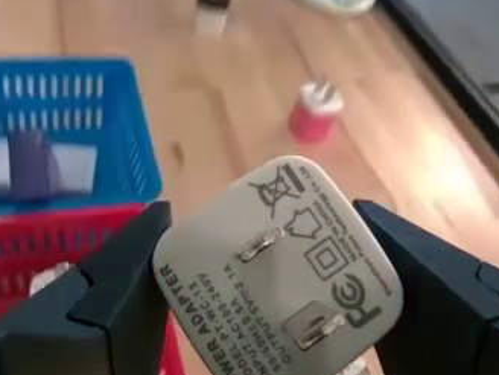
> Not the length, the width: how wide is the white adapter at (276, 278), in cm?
3cm
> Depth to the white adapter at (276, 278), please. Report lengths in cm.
8cm
